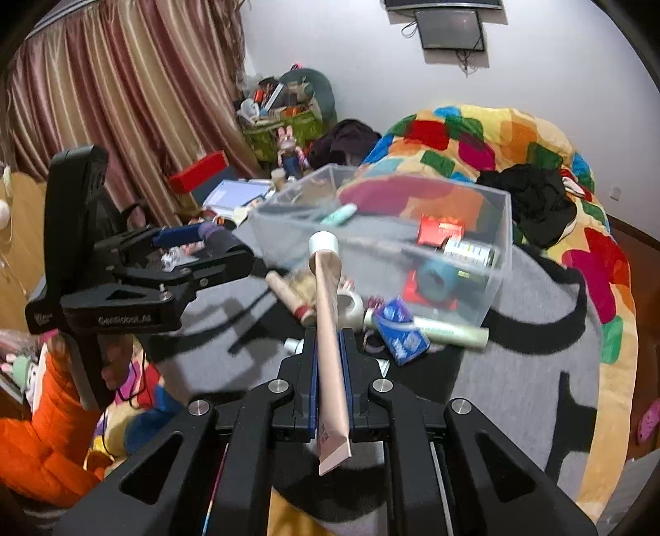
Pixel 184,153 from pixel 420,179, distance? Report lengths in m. Approximately 1.82 metres.
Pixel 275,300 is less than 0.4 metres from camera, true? Yes.
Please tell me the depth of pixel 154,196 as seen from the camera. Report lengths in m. Approximately 1.45 metres.
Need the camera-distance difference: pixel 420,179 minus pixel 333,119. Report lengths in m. Approximately -1.44 metres.
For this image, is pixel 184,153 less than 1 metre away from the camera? No.
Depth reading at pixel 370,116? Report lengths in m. Approximately 1.60 metres.
